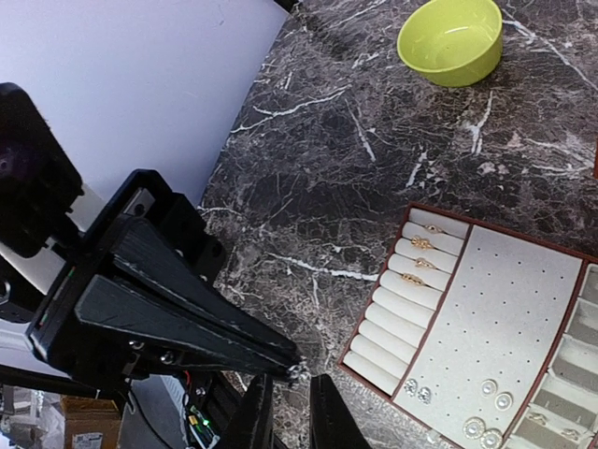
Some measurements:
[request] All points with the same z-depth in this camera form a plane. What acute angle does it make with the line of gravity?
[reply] Approximately 42°
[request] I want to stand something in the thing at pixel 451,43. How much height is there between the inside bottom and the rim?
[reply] Approximately 0.040 m
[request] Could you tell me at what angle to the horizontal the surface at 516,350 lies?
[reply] Approximately 1°
